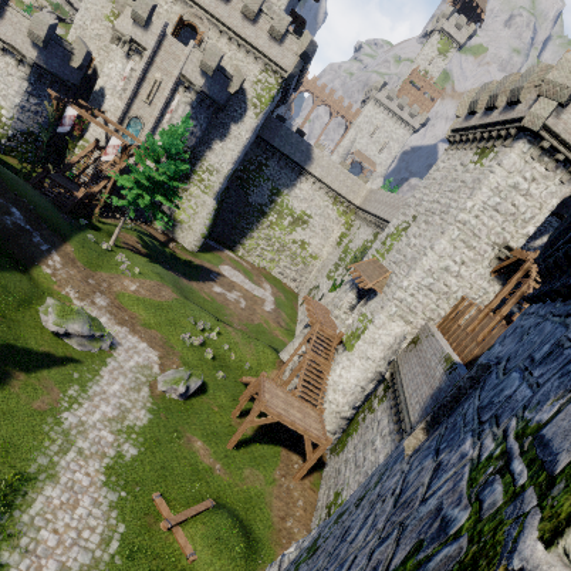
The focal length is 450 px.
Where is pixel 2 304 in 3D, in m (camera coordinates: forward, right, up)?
(20.10, -13.17, -0.93)

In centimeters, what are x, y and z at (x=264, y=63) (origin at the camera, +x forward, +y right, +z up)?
(4707, -226, 2097)

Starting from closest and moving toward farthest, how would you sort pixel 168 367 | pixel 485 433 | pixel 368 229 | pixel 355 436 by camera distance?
pixel 485 433 < pixel 355 436 < pixel 168 367 < pixel 368 229

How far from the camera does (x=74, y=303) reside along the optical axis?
83.9 feet

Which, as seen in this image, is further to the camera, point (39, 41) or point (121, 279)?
point (39, 41)

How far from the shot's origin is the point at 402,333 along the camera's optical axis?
2590 cm

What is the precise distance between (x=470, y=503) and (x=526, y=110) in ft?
85.6

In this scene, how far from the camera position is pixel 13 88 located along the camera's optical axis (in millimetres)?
39792

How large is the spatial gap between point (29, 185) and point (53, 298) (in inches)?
494

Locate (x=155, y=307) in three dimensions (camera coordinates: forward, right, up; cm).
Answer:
(3096, -910, -165)

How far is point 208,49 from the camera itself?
42.6 m

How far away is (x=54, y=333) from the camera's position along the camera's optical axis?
21.8 meters

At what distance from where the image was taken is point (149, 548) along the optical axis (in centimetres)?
1420

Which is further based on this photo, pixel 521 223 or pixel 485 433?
pixel 521 223

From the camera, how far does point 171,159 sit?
117ft

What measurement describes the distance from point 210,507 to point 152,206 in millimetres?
24433

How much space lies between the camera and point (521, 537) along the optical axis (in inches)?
65.5

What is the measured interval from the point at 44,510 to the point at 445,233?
72.8ft

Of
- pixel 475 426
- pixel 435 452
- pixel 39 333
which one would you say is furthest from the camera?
pixel 39 333

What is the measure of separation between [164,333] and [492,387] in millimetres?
26049

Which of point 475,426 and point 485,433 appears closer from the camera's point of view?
point 485,433

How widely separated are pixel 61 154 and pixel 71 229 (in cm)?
1873

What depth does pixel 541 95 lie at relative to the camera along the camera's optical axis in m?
23.4
